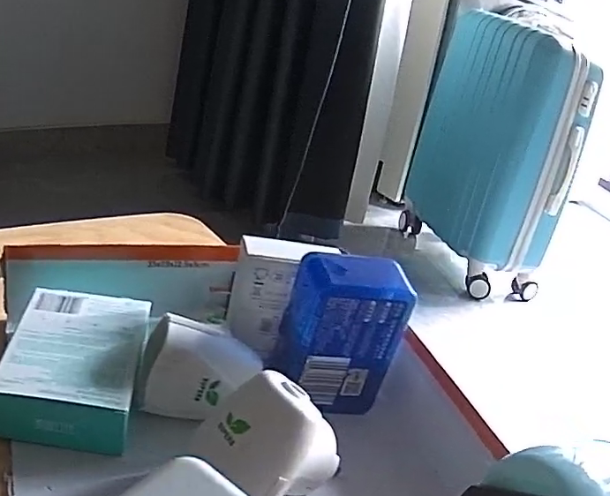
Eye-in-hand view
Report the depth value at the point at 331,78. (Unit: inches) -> roughly 52.1 inches
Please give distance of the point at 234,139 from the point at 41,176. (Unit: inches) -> roughly 19.0 inches
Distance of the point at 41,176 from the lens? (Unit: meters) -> roughly 1.530 meters
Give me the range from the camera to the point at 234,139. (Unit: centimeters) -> roughly 149.6 centimeters
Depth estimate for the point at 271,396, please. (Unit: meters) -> roughly 0.268 meters
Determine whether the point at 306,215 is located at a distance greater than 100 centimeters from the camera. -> yes
